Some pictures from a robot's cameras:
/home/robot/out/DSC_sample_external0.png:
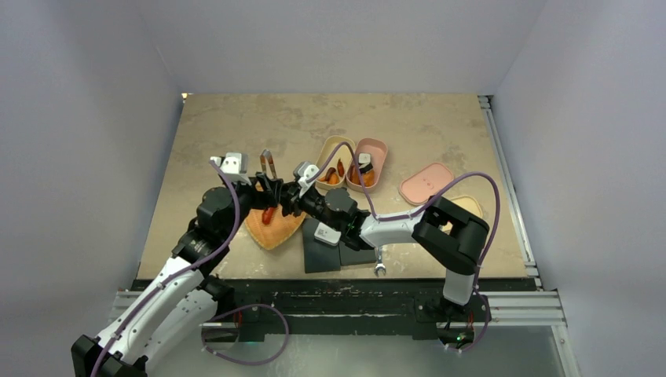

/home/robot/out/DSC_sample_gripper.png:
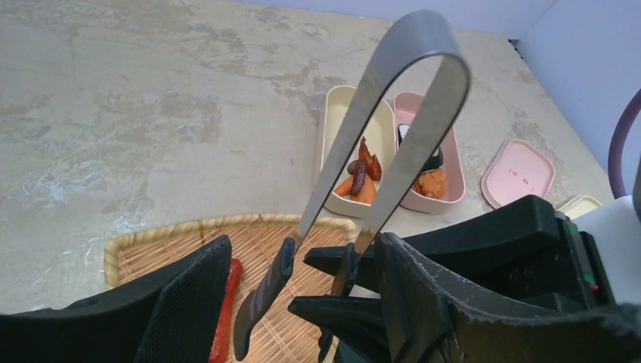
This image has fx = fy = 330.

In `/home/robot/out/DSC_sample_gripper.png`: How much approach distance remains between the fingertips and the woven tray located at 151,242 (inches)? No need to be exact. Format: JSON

{"value_in": 3}

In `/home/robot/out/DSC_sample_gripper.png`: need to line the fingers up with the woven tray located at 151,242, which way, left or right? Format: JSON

{"value": "left"}

